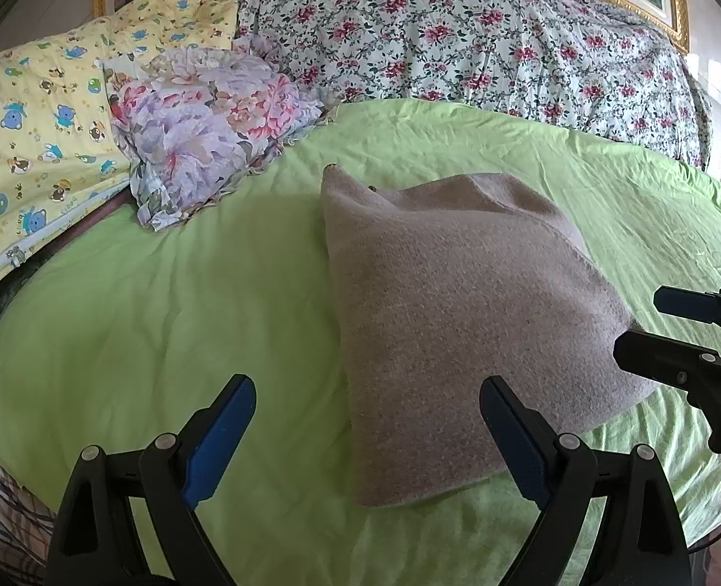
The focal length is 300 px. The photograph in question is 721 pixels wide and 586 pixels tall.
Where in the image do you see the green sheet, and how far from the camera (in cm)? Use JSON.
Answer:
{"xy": [151, 332], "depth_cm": 22.4}

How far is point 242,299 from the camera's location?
0.253m

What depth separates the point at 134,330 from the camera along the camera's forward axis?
0.734ft

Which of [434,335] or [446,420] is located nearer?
[446,420]

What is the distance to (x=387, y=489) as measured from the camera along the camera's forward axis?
0.416 feet

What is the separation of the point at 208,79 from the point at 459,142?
0.433m

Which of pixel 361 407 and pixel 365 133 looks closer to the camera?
pixel 361 407

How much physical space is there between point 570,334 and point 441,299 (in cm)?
8.7

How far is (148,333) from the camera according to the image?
0.732 feet

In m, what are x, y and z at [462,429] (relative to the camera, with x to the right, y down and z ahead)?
(0.050, 0.067, 0.133)

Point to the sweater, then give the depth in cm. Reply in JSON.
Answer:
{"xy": [466, 322], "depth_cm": 16.1}

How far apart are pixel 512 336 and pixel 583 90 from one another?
643 mm

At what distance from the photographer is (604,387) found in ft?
0.444

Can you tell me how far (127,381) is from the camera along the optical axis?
189 millimetres

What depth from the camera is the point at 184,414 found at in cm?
17.6

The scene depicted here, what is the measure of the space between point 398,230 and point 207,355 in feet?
0.555

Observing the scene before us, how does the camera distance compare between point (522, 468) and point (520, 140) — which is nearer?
point (522, 468)

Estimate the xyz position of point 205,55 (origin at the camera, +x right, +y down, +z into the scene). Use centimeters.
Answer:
(-28.6, -42.9, 37.4)

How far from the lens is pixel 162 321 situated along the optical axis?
0.767ft
